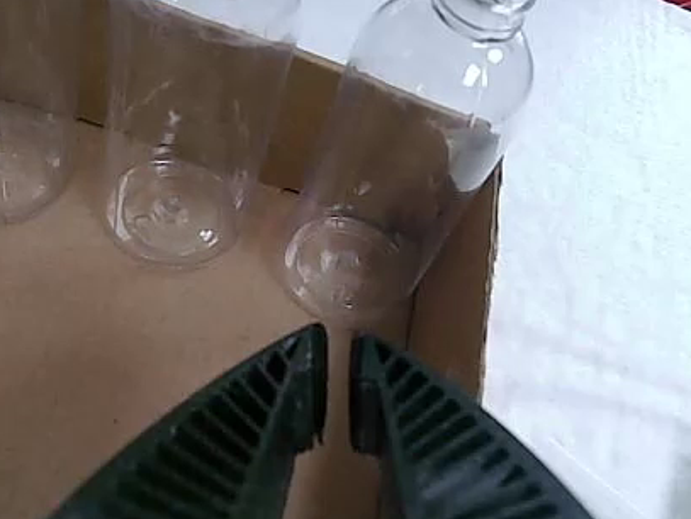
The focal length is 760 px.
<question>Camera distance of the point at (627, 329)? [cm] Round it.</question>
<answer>Close to 28 centimeters.</answer>
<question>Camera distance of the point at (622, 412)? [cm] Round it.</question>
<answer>Close to 25 centimeters.</answer>
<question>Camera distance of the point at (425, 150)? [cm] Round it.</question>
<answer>Close to 18 centimeters.</answer>
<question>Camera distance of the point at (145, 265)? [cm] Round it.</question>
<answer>Close to 23 centimeters.</answer>
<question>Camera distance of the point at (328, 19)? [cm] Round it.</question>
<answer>Close to 34 centimeters.</answer>
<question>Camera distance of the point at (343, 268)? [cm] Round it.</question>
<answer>Close to 22 centimeters.</answer>
